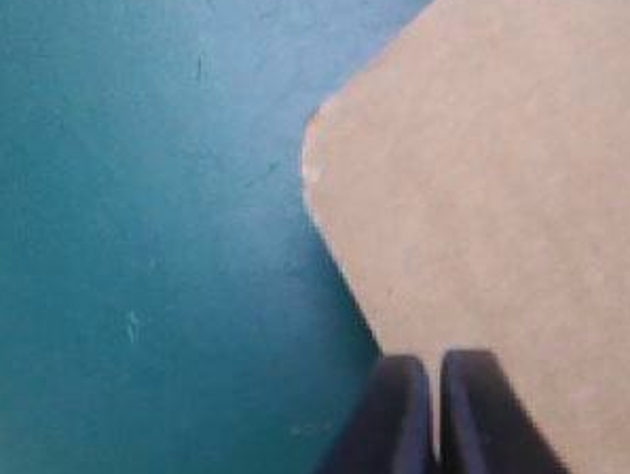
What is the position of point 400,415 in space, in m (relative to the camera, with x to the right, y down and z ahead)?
(0.008, 0.017, 0.100)

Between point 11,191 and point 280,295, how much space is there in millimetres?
73

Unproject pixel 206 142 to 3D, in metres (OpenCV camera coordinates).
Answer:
(-0.028, -0.025, 0.279)

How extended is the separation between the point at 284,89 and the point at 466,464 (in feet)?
0.651

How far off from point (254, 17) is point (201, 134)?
0.114ft

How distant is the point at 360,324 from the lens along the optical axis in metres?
0.274

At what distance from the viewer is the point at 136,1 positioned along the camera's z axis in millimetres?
283

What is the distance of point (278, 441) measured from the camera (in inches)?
10.65

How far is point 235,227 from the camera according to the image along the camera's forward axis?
27.6 cm

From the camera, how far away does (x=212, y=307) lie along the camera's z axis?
0.900 feet

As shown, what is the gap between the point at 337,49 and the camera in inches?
11.07

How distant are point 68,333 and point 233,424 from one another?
47 millimetres

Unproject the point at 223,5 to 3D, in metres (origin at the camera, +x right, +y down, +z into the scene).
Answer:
(-0.025, -0.063, 0.283)

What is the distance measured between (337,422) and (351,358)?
1.6cm

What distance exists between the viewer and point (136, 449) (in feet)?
0.888

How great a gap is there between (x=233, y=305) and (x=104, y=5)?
8.7 cm

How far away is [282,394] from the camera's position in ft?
0.892

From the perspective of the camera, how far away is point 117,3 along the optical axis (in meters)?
0.283
